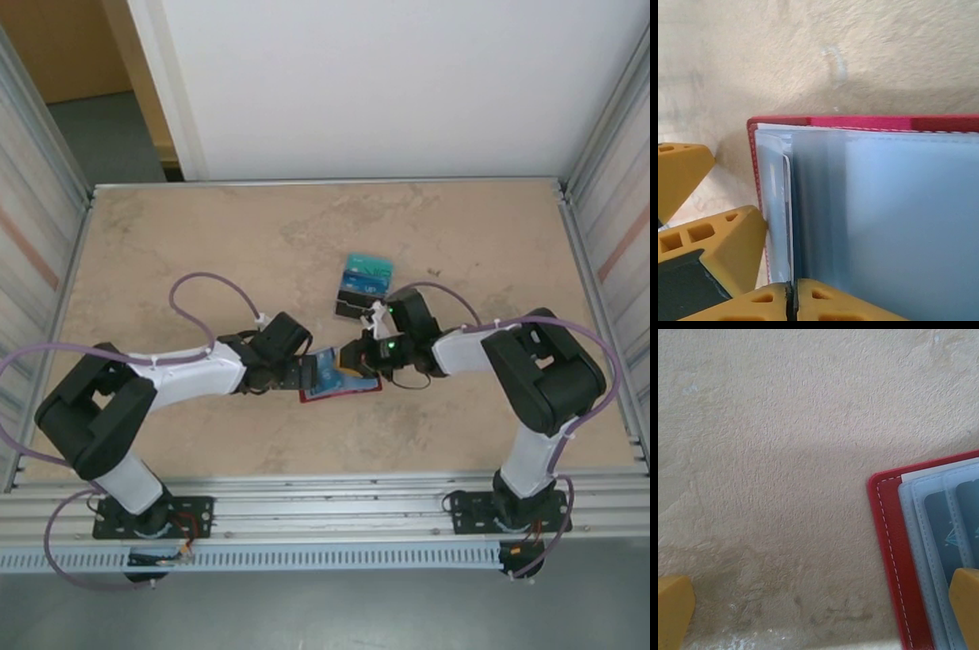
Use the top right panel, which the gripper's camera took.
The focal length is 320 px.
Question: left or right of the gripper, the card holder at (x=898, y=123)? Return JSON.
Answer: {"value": "right"}

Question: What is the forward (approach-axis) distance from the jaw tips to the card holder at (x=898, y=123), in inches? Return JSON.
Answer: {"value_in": 0.3}

